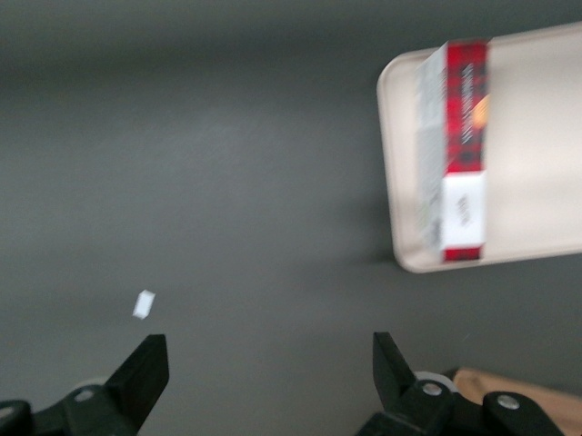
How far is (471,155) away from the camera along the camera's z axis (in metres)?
0.35

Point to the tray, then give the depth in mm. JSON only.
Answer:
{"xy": [536, 136], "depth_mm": 425}

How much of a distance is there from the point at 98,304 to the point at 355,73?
1.536ft

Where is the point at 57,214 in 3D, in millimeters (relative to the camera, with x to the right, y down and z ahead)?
(-322, -11, 479)

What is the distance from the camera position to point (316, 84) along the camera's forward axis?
428 millimetres

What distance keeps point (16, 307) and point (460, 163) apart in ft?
2.03

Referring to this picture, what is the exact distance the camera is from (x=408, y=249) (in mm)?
459

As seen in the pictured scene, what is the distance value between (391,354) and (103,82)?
1.563 ft

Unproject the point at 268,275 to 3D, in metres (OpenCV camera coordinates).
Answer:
(-0.034, 0.072, 0.478)

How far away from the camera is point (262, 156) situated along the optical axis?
449mm

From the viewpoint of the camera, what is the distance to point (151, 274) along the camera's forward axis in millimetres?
488

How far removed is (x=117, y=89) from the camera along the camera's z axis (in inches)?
17.43

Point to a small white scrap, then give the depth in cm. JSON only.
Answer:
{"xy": [142, 304], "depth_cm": 49.7}

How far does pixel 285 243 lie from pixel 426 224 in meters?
0.18

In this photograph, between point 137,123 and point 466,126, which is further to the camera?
point 137,123

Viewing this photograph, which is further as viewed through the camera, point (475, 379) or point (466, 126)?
point (475, 379)

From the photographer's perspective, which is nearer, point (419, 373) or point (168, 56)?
point (168, 56)

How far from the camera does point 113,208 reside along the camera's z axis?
0.47 metres

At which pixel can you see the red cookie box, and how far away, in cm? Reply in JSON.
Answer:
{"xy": [459, 154], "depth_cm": 34.8}

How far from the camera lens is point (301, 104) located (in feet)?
1.42
